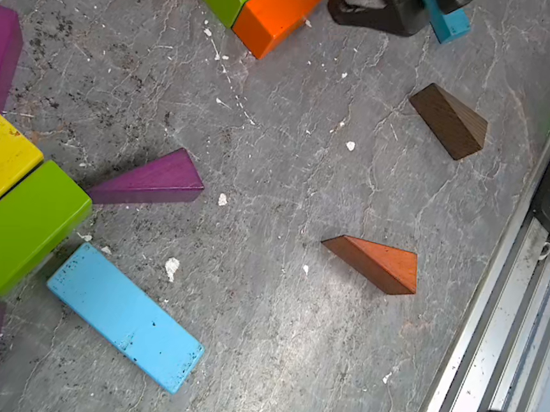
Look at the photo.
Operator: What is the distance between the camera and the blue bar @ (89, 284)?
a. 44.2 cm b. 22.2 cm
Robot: b. 22.2 cm
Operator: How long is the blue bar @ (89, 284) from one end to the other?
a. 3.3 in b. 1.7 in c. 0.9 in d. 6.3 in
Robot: a. 3.3 in
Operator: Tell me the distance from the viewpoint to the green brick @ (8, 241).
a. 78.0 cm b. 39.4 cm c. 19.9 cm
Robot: c. 19.9 cm
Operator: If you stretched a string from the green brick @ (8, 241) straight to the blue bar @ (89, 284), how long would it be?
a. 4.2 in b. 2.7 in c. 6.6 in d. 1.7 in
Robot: d. 1.7 in
